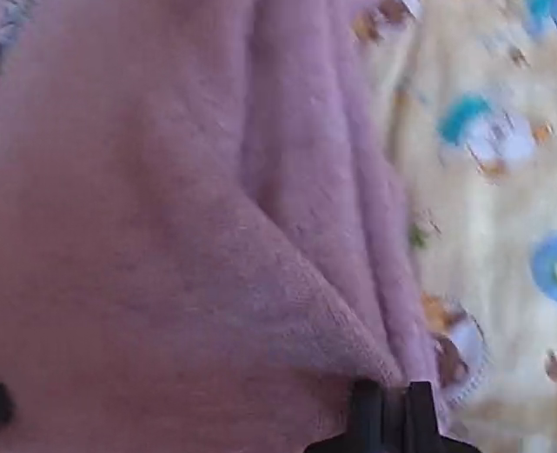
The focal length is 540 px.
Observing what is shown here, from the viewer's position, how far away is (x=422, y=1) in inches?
7.45

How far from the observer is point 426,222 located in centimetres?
15.4

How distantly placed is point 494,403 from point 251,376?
2.52 inches

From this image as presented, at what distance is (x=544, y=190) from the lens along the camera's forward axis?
0.455ft

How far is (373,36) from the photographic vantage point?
0.651 feet

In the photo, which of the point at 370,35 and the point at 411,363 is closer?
the point at 411,363

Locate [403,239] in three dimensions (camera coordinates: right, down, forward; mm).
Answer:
(34, 3, 144)

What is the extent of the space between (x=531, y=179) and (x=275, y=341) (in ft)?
0.281

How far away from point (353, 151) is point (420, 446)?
0.281 feet

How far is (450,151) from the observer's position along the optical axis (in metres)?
0.160

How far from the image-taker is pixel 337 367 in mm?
125

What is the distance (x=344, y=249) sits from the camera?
0.136 m

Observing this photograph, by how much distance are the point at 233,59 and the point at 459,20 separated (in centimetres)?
8.4

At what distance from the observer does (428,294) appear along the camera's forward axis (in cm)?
14.5

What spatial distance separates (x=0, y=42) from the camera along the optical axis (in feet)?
1.700

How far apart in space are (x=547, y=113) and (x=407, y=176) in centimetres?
4.9

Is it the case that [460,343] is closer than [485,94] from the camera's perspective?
Yes

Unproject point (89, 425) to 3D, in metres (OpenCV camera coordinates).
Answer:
(-0.070, 0.068, 0.173)

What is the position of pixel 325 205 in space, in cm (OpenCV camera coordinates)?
(1.2, -0.5, 14.0)

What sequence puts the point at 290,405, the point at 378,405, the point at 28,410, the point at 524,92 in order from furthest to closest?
the point at 28,410 > the point at 524,92 > the point at 290,405 > the point at 378,405

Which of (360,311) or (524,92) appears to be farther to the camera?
(524,92)

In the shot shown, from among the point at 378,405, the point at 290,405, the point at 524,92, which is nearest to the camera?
the point at 378,405
